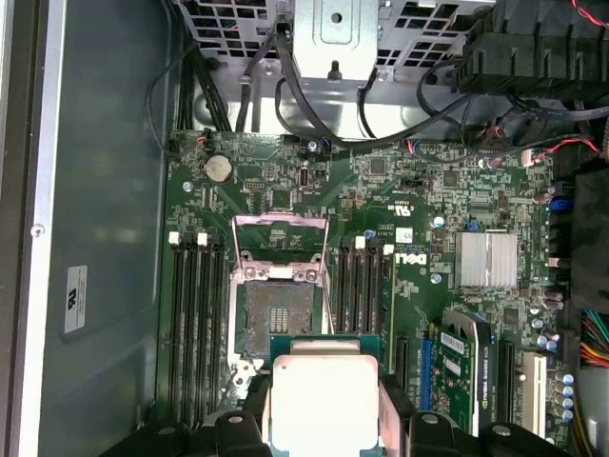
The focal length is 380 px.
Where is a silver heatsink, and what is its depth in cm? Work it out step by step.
Position in the image: (487, 256)
Edges: (456, 260), (517, 260)
Size in pixels = 517 - 456 = 61 px
True size ~ 4.7 cm
Depth = focal length * true size / size in pixels = 380 * 4.7 / 61 = 29.3 cm
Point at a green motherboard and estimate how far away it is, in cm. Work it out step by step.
Position in the image: (396, 211)
Edges: (162, 278), (542, 293)
Size in pixels = sqrt((542 - 162)**2 + (293 - 278)**2) = 380 px
True size ~ 29.8 cm
Depth = focal length * true size / size in pixels = 380 * 29.8 / 380 = 29.8 cm
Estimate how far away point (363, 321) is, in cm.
28.9
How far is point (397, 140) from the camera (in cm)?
29.2
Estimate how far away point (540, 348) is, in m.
0.295
